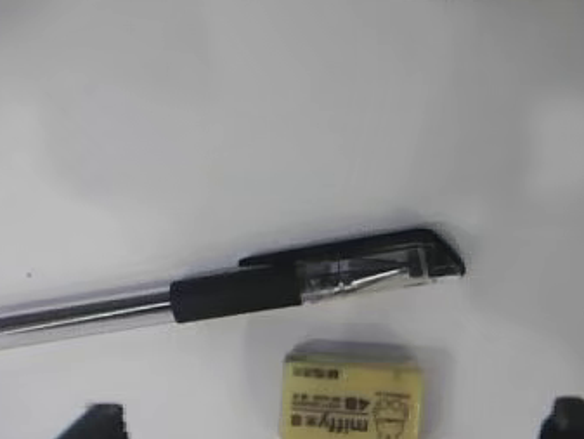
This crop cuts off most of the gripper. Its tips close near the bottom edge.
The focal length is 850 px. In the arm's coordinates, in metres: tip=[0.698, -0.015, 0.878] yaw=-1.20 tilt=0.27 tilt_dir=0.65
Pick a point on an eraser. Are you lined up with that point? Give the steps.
Eraser: pixel (352, 403)
Where the gripper would land: (349, 299)
Gap right in the picture ≈ 0.001 m
Gap up in the picture ≈ -0.022 m
Picture right, in the arm's axes = (cos(yaw), sin(yaw)) = (cos(-1.20), sin(-1.20)) = (0.362, -0.932)
Picture up, in the arm's axes = (-sin(yaw), cos(yaw)) = (0.932, 0.362)
Move = gap right · picture right + gap up · picture up = 0.001 · (0.362, -0.932) + (-0.022) · (0.932, 0.362) = (-0.020, -0.009) m
Target = tip + move = (0.698, -0.015) + (-0.020, -0.009) = (0.678, -0.024) m
Length of the move = √((-0.020)² + (-0.009)²) = 0.022 m
Lined up (within 0.02 m)? 0.022 ≥ 0.02, so no
